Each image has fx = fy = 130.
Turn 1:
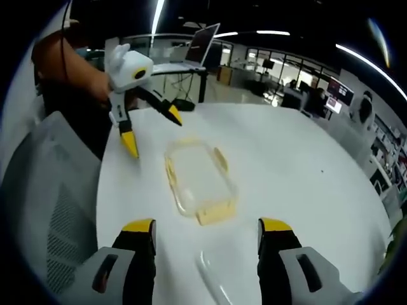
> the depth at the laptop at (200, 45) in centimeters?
~50.0 centimeters.
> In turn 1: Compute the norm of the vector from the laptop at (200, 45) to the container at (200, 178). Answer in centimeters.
~64.2 centimeters.
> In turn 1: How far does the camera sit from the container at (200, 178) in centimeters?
~25.4 centimeters.
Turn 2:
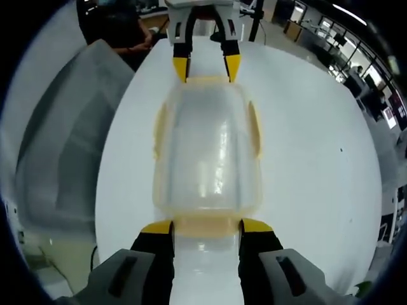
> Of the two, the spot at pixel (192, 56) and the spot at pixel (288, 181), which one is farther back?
The spot at pixel (192, 56).
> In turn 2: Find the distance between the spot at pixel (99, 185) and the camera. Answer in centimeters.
~19.1 centimeters.
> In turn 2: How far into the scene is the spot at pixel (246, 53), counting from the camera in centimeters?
~34.4 centimeters.
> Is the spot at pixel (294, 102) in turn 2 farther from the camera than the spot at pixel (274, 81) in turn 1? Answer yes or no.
No.
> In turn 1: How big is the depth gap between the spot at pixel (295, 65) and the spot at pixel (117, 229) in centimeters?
~314.4 centimeters.
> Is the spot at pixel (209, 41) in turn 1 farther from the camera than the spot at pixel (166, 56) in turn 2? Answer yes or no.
Yes.
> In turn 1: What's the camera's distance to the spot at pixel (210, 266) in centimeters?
~13.8 centimeters.
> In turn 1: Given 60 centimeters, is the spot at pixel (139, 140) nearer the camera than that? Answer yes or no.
Yes.
